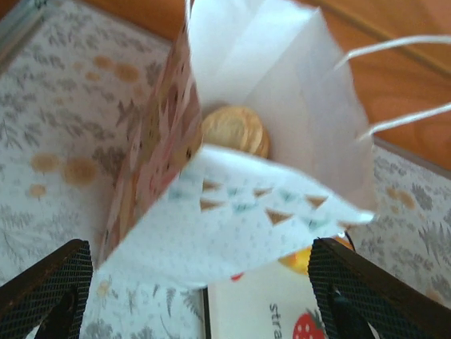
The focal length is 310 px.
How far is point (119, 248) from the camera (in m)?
0.264
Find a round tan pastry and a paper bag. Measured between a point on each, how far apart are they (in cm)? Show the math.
Round tan pastry: pixel (233, 127), depth ≈ 31.3 cm
Paper bag: pixel (260, 50), depth ≈ 31.5 cm
Difference in the image plane ≈ 8.2 cm
Depth difference = 31.5 - 31.3 = 0.2 cm
Straight-line distance = √(difference in the image plane² + depth difference²) = √(8.2² + 0.2²) = 8.2 cm
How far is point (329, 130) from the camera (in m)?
0.240
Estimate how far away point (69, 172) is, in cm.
38.8
